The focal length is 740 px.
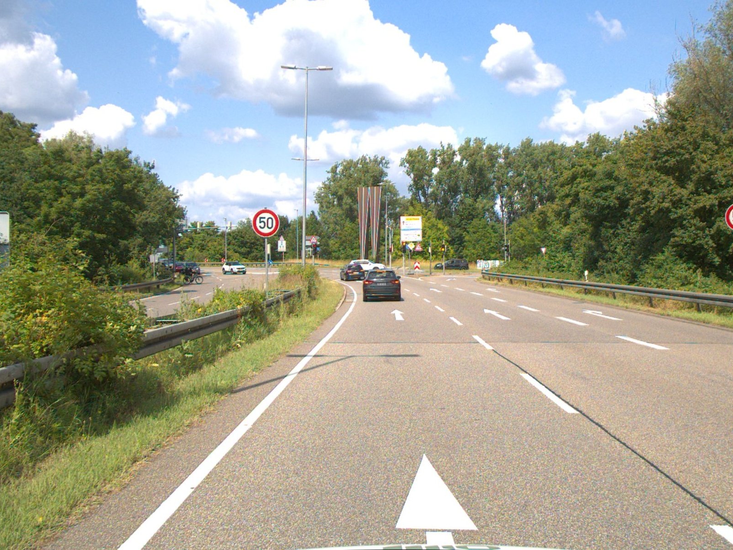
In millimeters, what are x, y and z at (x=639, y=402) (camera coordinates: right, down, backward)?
(3209, 1423, -8556)

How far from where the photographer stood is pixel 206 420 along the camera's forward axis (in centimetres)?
753

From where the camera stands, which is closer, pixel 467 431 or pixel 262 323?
pixel 467 431

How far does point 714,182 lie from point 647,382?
24.2 metres

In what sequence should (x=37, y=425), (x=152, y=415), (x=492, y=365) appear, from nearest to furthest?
(x=37, y=425), (x=152, y=415), (x=492, y=365)

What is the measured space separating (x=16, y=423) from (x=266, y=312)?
37.1ft

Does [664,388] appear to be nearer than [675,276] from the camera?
Yes

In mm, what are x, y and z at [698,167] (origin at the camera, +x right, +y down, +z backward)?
(14025, -4349, -30614)

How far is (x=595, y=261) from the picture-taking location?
143ft

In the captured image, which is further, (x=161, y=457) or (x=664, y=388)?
(x=664, y=388)

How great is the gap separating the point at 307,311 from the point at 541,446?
56.2 ft

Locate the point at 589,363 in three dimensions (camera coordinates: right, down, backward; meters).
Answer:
(3.66, 1.38, -11.96)

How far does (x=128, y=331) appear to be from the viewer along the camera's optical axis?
6.97 metres

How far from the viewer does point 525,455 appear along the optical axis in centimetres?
612

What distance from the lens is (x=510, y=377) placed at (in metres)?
10.6

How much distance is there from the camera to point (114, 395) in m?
7.32

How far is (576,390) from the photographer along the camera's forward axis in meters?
9.33

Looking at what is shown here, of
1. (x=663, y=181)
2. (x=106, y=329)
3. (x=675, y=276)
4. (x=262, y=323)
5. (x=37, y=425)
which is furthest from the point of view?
(x=663, y=181)

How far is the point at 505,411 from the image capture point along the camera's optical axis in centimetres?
796

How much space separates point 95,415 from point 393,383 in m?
4.25

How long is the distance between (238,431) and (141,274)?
2034 inches

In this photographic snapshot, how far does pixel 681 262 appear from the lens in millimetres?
31659

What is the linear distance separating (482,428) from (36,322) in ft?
13.7
